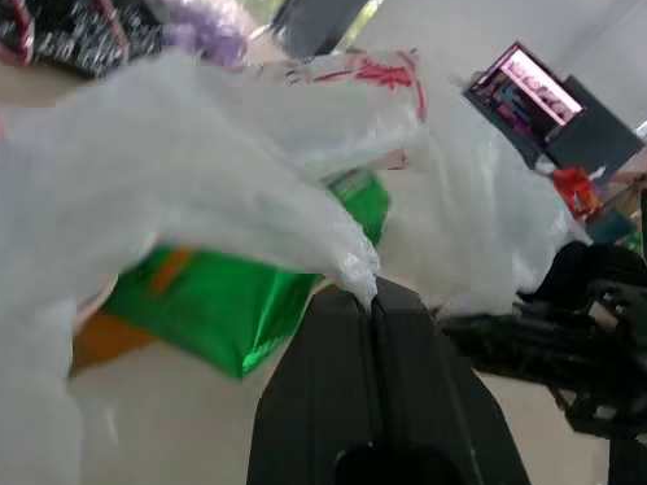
(1) Compute the depth of the spot at pixel column 367, row 400 in camera coordinates.
Solution: about 6.2 cm
(2) For this image, determine the depth of the spot at pixel column 482, row 322.
Solution: about 20.0 cm
(3) Is the camera more than 9.6 cm away from the spot at pixel column 556, row 381? True or false?
Solution: true
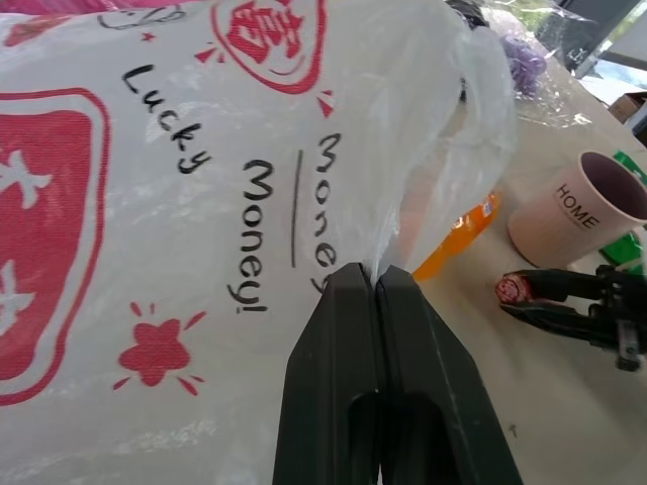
(4) Compute the depth of the spot at pixel column 249, row 218 in camera coordinates.
Solution: about 12.8 cm
(5) For this image, determine the depth of the spot at pixel column 9, row 288.
Solution: about 12.8 cm
(6) Is the camera more than 10 cm away from the spot at pixel column 615, row 294? True or false?
Solution: true
